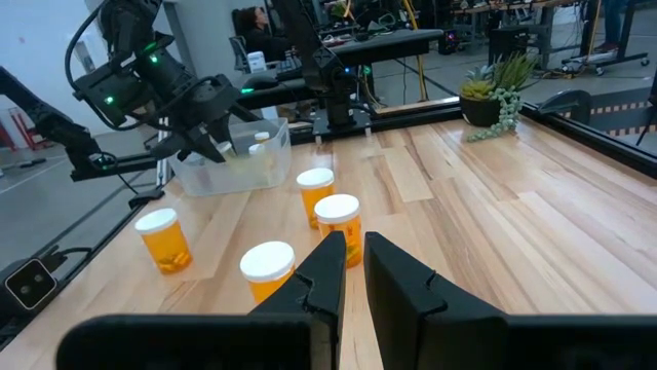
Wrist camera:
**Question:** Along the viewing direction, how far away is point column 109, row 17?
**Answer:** 43 cm

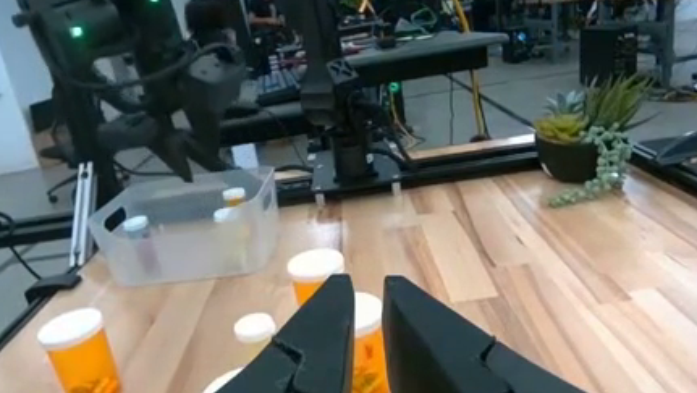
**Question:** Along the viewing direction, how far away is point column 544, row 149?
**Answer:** 69 cm

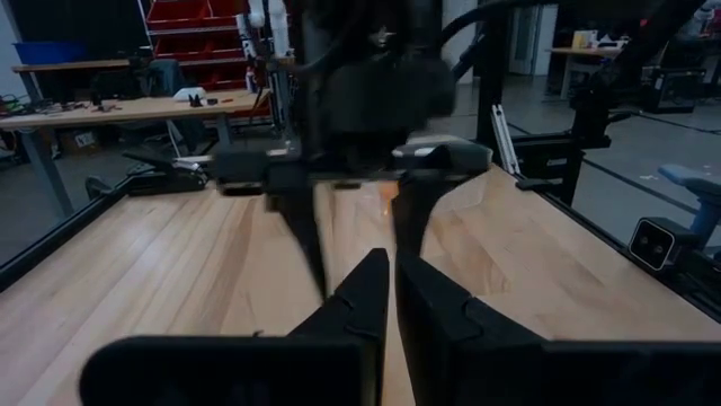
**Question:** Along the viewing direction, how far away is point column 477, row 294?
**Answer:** 37 cm

